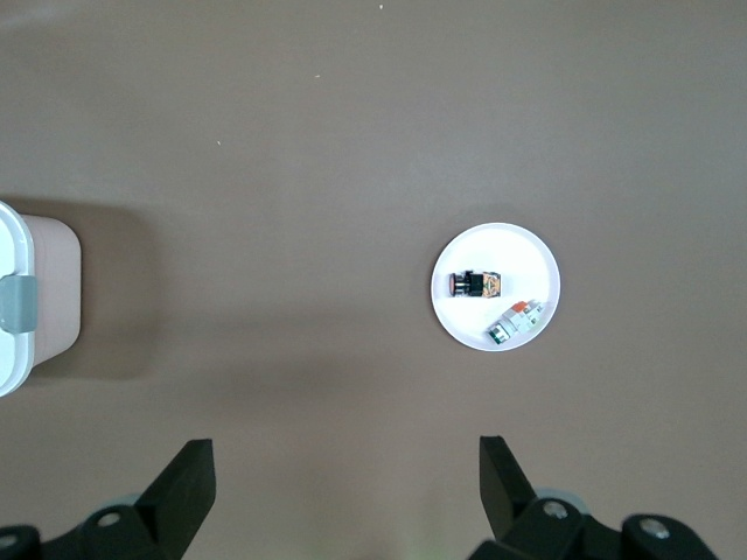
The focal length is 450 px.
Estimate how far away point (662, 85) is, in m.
0.63
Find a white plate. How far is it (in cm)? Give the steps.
Location: (507, 250)
Edge pixels: (431, 287), (559, 287)
Size in pixels = 559 - 431 = 128 px
Real size: about 18.5 cm
Distance from the camera = focal length * real size / size in pixels = 450 * 18.5 / 128 = 65.0 cm
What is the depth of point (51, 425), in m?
0.67
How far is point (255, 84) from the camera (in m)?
0.63
